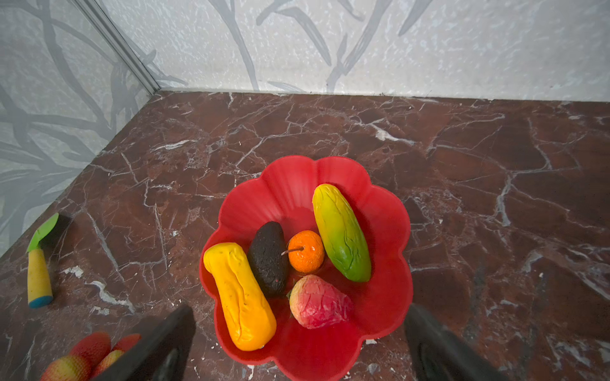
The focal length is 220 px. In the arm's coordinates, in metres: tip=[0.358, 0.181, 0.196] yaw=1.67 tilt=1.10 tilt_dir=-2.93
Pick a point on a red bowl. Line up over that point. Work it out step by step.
Red bowl: pixel (316, 355)
Where the gripper would land: (330, 336)
Gap right in the image ≈ -0.015 m
Gap up in the image ≈ -0.015 m
Image right, in the arm's axes = (cos(yaw), sin(yaw)) = (cos(1.67), sin(1.67)) = (-0.099, 0.995)
Image up, in the arm's axes = (-sin(yaw), cos(yaw)) = (-0.995, -0.099)
Move = gap right * image right + gap up * image up = -0.015 * (-0.099, 0.995) + (-0.015) * (-0.995, -0.099) = (0.016, -0.013) m
New position = tip + move = (0.358, 0.181) + (0.016, -0.013) = (0.374, 0.168) m
Length of the move = sqrt(0.016^2 + (-0.013)^2) = 0.021 m
Lined up before the move (within 0.02 m)? 0.021 >= 0.02, so no
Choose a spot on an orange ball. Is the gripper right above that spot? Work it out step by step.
Orange ball: pixel (308, 258)
Where the gripper would land: (330, 336)
Gap right in the image ≈ -0.020 m
Gap up in the image ≈ 0.075 m
Image right, in the arm's axes = (cos(yaw), sin(yaw)) = (cos(1.67), sin(1.67)) = (-0.099, 0.995)
Image up, in the arm's axes = (-sin(yaw), cos(yaw)) = (-0.995, -0.099)
Move = gap right * image right + gap up * image up = -0.020 * (-0.099, 0.995) + 0.075 * (-0.995, -0.099) = (-0.073, -0.027) m
New position = tip + move = (0.358, 0.181) + (-0.073, -0.027) = (0.285, 0.154) m
Length of the move = sqrt((-0.073)^2 + (-0.027)^2) = 0.078 m
Lined up (within 0.02 m)? 0.078 >= 0.02, so no
